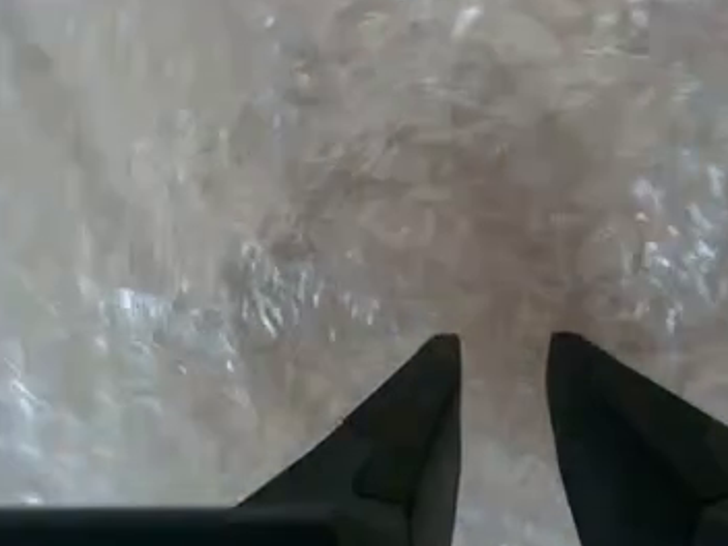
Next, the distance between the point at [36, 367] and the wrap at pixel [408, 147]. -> Approximately 83 millimetres.
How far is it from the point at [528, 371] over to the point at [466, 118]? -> Close to 44 millimetres.
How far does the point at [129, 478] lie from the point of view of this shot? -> Somewhere near 134 millimetres.
